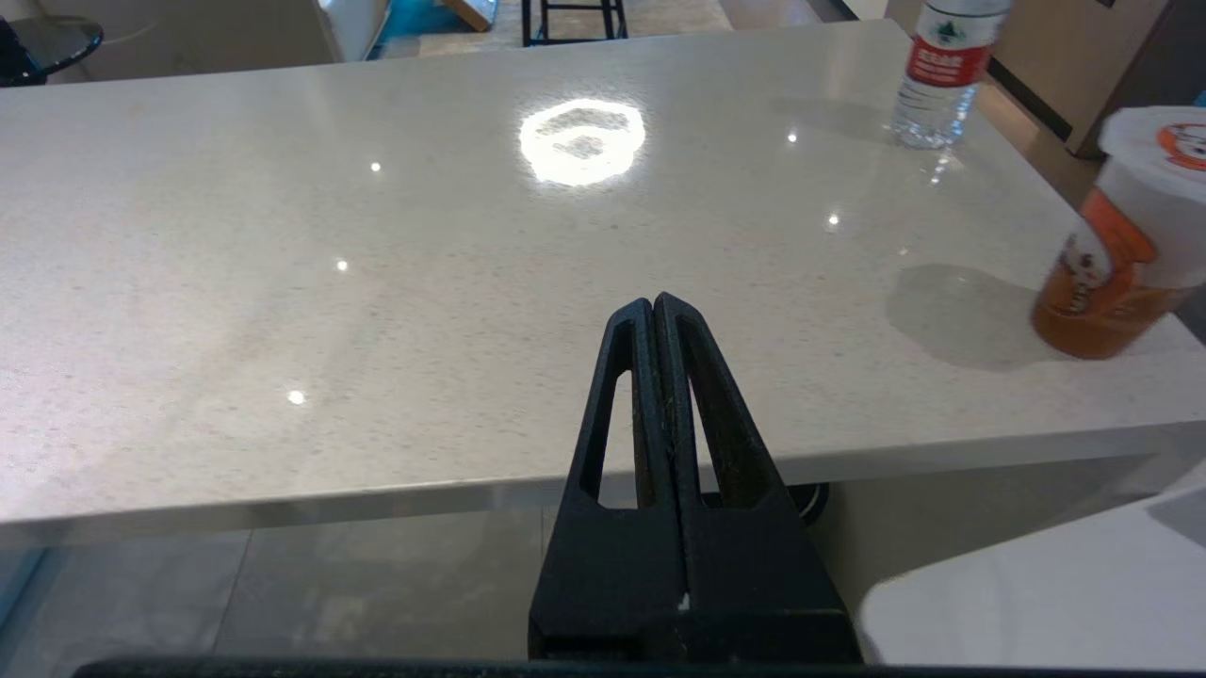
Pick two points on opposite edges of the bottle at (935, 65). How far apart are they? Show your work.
True span ≈ 6.2 cm
Opposite edges: (909, 57), (980, 81)
Span in pixels = √((980 − 909)² + (81 − 57)²) = 75 px
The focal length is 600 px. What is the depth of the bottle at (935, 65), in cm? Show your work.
Distance = focal length × true span / span in pixels = 600 × 6.2 / 75 = 49.6 cm
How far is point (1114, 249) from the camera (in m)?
0.332
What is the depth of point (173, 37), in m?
2.004
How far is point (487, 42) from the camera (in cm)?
275.0
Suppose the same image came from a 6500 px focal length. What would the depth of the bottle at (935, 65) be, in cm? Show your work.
Distance = focal length × true span / span in pixels = 6500 × 6.2 / 75 = 537.3 cm
